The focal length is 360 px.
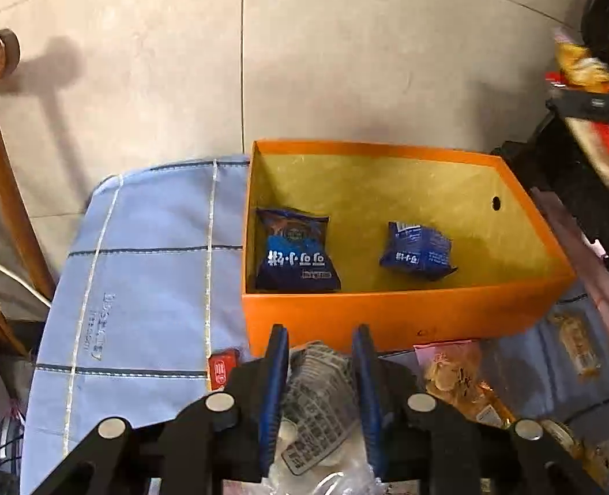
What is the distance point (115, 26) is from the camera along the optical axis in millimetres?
353

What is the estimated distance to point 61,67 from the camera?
0.375 m

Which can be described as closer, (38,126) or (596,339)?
(596,339)

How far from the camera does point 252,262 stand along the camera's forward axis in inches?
13.53

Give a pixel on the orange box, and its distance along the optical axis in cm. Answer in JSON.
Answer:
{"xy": [405, 313], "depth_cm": 29.7}

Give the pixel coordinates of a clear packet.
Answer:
(324,423)

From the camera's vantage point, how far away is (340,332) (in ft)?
1.026

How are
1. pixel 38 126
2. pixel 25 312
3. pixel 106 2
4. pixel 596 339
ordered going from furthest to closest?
pixel 25 312 → pixel 38 126 → pixel 596 339 → pixel 106 2

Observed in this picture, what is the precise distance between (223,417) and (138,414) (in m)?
0.303

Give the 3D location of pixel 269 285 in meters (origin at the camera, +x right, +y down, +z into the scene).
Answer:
(-0.039, 0.041, 0.388)

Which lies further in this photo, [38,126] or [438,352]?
[38,126]

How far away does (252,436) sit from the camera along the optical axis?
0.069 metres

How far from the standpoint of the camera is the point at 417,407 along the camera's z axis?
72 millimetres

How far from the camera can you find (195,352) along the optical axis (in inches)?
13.90

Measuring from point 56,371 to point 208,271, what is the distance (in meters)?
0.227

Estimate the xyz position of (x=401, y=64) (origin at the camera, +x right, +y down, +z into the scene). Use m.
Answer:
(0.134, -0.258, 0.438)

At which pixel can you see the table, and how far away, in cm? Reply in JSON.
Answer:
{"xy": [140, 273], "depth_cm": 41.2}

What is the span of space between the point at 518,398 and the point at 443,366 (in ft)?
0.376

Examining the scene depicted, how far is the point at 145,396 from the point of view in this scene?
31.4 cm

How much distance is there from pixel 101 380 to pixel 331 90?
47.0 centimetres
